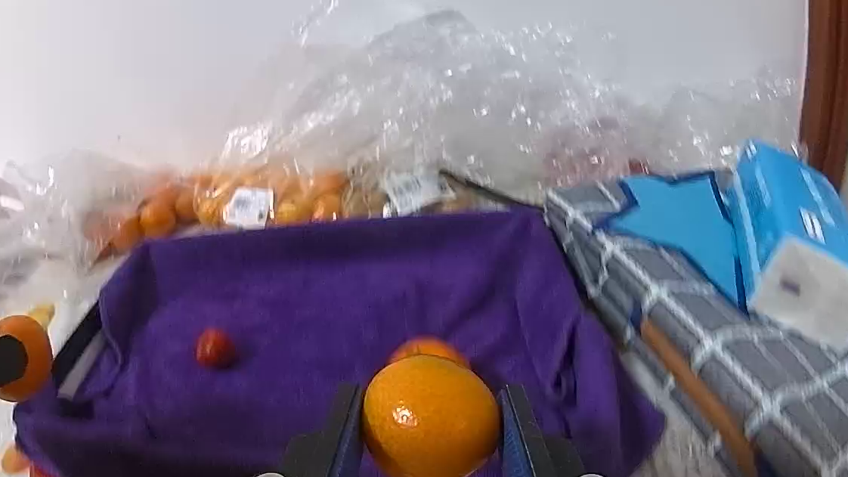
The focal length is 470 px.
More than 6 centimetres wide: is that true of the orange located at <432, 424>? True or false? False
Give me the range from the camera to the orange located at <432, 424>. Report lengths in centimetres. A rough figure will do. 10 centimetres
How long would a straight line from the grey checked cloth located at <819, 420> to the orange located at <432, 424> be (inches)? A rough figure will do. 7 inches
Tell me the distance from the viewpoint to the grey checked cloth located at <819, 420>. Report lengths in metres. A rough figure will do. 0.15 metres
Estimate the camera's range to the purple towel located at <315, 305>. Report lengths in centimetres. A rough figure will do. 31 centimetres
